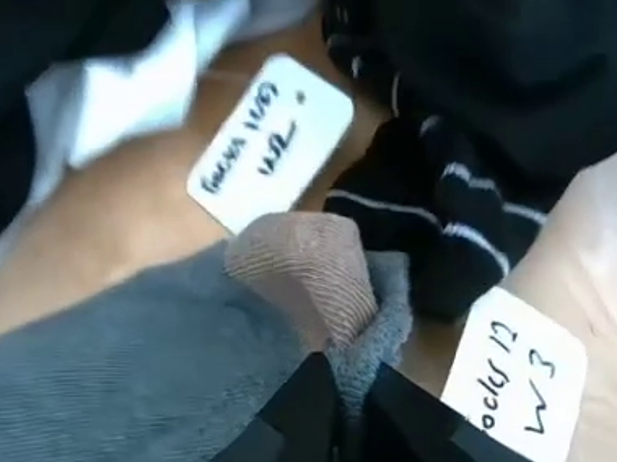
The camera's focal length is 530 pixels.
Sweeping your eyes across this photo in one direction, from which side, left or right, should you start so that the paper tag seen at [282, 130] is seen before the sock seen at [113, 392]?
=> Right
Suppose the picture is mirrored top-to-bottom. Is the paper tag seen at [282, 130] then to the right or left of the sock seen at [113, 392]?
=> Right
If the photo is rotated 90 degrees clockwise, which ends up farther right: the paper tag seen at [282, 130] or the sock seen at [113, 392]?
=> The paper tag
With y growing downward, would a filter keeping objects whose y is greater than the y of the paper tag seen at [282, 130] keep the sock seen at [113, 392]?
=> Yes
